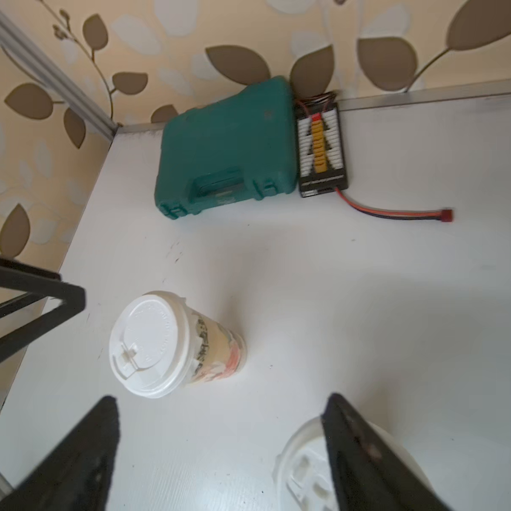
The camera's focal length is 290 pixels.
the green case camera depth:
0.464 metres
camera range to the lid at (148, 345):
0.270 metres
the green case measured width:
0.245 metres
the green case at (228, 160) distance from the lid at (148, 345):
0.304 metres
